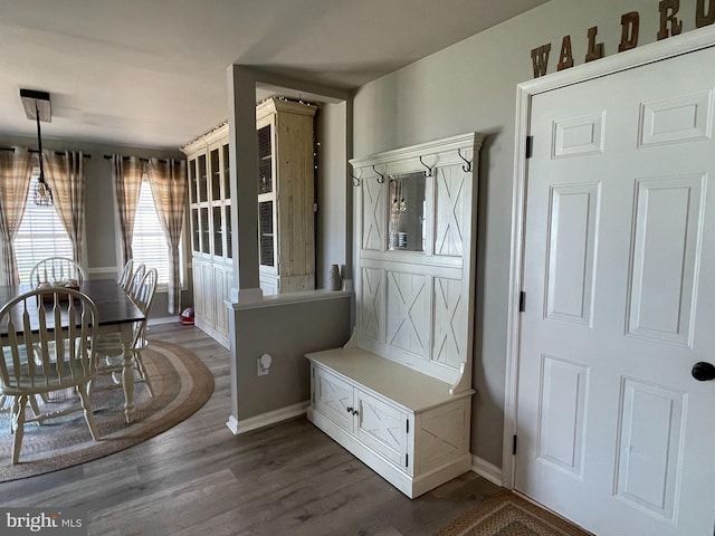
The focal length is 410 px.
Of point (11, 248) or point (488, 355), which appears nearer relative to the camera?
point (488, 355)

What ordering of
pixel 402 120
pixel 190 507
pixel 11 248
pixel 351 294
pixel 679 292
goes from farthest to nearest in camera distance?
pixel 11 248 → pixel 351 294 → pixel 402 120 → pixel 190 507 → pixel 679 292

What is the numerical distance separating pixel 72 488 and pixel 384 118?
2.96 meters

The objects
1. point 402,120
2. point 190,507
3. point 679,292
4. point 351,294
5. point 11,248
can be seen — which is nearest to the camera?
point 679,292

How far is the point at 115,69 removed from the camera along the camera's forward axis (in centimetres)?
277

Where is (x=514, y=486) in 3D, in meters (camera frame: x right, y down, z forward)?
(0.85, 1.18, 2.23)

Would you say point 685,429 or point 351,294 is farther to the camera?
point 351,294

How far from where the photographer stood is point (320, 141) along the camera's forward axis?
11.6ft

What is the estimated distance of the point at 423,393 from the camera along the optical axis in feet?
7.72

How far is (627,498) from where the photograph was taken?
1796mm

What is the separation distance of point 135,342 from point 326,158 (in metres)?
2.14

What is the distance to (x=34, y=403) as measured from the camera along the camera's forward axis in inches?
114

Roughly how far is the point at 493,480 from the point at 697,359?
1.24 m

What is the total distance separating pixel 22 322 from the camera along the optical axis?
97.0 inches

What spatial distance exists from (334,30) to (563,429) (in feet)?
7.79

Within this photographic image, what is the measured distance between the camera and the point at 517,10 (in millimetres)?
2023

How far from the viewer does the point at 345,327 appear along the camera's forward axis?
10.9 feet

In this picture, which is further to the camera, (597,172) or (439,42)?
(439,42)

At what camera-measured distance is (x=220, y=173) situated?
4594 millimetres

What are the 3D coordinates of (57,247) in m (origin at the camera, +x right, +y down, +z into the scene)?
(-3.80, -0.26, 5.20)

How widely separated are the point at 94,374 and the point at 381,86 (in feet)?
9.07

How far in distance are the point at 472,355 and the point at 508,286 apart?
0.48 metres

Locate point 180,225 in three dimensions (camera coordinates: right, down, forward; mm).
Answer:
(-2542, -617, 5898)
